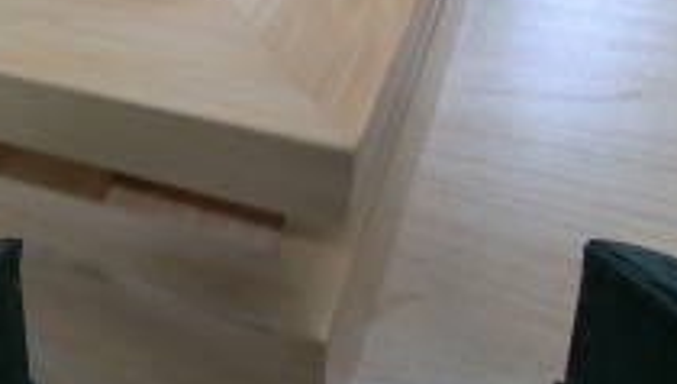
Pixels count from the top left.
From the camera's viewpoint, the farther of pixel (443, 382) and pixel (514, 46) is pixel (514, 46).
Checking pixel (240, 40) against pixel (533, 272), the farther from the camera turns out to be pixel (533, 272).
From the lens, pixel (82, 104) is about 3.6 in away.
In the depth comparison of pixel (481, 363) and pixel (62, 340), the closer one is pixel (62, 340).
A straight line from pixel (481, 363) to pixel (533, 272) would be 1.2 in long.
